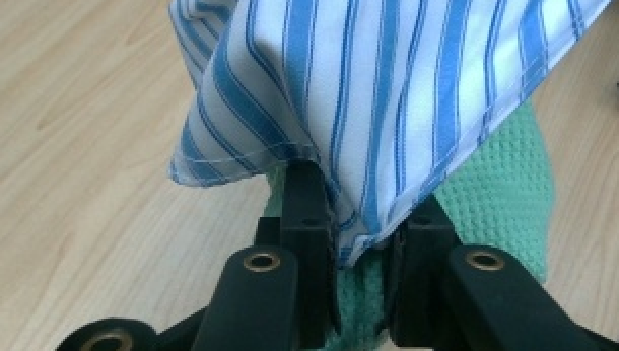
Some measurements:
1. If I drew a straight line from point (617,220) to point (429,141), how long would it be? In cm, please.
about 19.6 centimetres
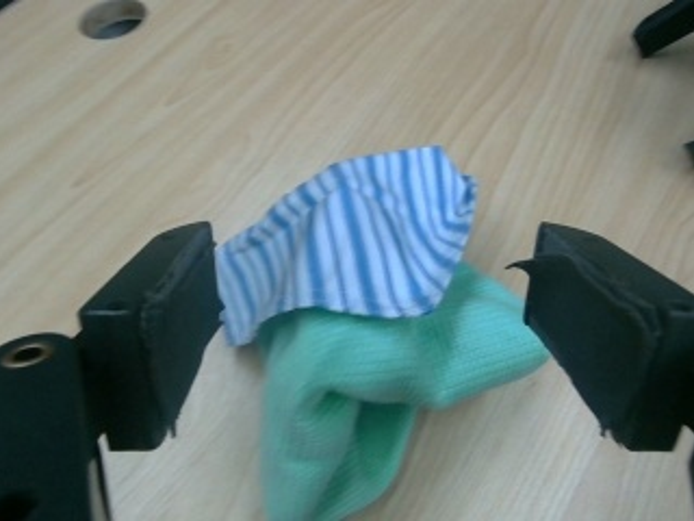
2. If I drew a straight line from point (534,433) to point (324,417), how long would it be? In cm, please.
about 9.7 centimetres
